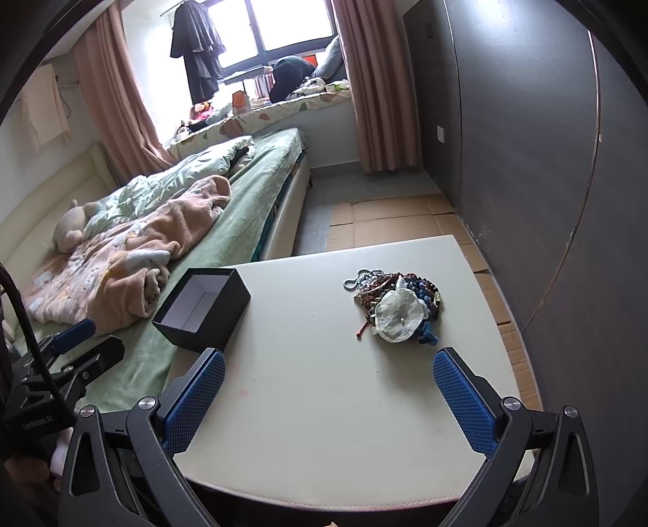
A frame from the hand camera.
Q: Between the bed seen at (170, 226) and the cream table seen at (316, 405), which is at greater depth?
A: Of the bed seen at (170, 226) and the cream table seen at (316, 405), the more remote from the camera is the bed.
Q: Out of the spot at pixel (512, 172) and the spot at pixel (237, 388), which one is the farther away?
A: In this photo, of the spot at pixel (512, 172) and the spot at pixel (237, 388), the more distant one is the spot at pixel (512, 172).
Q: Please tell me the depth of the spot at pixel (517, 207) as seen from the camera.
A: Relative to the camera, the spot at pixel (517, 207) sits at a depth of 22.9 inches.
